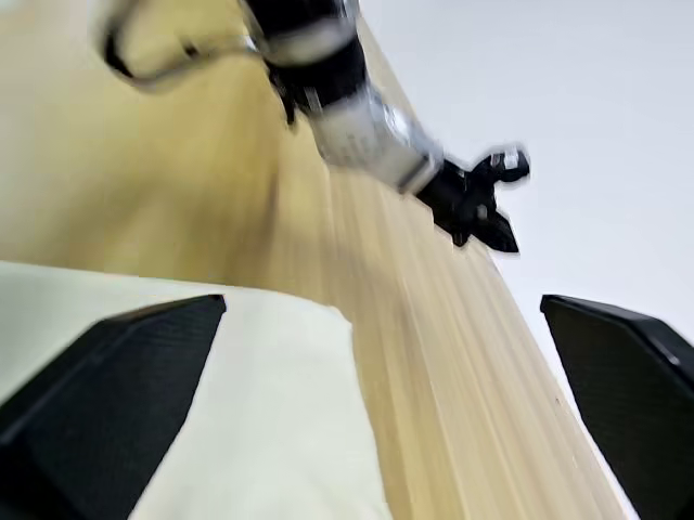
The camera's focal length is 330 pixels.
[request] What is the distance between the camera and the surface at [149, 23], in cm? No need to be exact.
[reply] Roughly 34 centimetres.
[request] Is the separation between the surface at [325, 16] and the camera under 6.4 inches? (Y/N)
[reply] N.
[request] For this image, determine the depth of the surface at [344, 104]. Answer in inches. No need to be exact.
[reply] Roughly 10 inches.
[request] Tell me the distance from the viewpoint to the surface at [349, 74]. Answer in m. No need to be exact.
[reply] Roughly 0.24 metres.
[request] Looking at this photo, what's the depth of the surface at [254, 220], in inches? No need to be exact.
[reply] Roughly 12 inches.
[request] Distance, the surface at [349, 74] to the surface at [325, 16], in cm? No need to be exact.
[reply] Roughly 4 centimetres.
